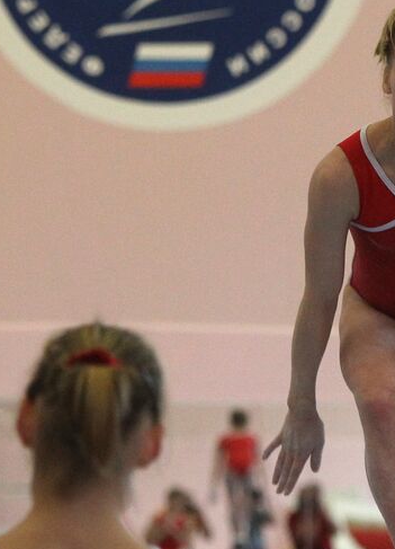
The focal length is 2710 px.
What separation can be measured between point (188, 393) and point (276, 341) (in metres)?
0.47

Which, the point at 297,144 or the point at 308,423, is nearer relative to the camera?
the point at 308,423

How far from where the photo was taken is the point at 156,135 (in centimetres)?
1242

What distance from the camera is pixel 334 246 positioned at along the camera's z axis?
5865 millimetres

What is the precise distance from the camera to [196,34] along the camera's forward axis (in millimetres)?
12502

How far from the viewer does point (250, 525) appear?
1256 centimetres

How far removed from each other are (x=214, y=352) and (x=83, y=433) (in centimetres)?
868

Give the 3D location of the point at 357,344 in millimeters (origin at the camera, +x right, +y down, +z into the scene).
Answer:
(348, 152, 5907)

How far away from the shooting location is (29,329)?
1232 centimetres

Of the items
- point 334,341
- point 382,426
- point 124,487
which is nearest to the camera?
point 124,487

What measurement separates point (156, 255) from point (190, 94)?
0.77 m

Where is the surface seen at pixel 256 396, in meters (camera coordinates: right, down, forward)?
(0.27, 0.56, 12.46)

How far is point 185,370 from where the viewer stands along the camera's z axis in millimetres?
12367

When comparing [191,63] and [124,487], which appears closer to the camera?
[124,487]

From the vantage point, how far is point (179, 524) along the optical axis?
12.3m

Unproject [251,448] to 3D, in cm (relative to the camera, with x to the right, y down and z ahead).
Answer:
(25, 79, 1245)

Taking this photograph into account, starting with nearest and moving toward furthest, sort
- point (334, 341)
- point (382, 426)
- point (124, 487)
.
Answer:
point (124, 487), point (382, 426), point (334, 341)

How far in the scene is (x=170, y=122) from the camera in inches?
490

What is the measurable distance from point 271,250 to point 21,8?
159cm

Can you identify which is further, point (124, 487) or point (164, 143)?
point (164, 143)

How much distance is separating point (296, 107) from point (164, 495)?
1.85 meters

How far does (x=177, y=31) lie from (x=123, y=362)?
8712 millimetres

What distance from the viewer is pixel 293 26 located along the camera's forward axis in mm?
12374
